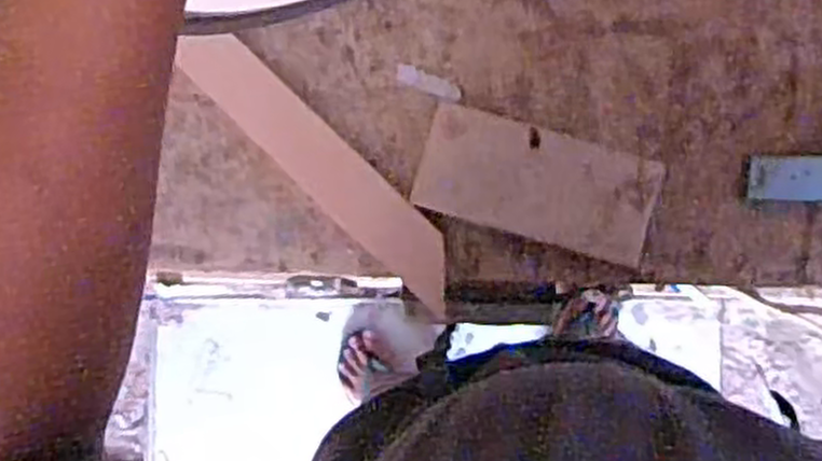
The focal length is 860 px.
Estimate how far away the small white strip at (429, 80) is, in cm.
71.2
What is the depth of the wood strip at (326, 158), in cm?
71.4
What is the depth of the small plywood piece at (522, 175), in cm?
70.9
